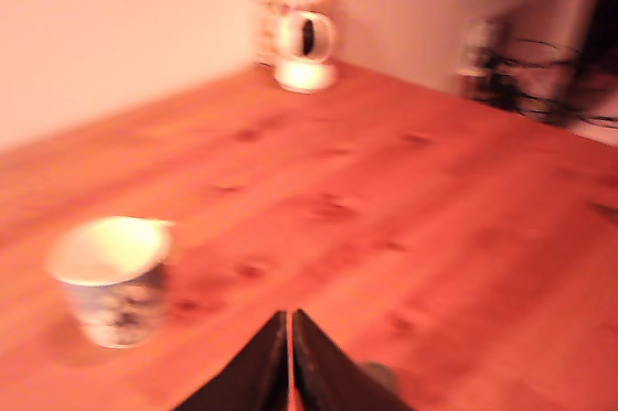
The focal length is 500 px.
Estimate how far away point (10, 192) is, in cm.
61.1
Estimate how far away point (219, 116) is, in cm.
75.5
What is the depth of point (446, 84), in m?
1.303
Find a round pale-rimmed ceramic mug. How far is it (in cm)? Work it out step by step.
Position in the image: (106, 261)
Edges: (101, 345), (112, 217)
Size in pixels = √((112 − 101)² + (345 − 217)²) = 128 px
Real size ≈ 10.8 cm
Distance = focal length × real size / size in pixels = 500 × 10.8 / 128 = 42.2 cm
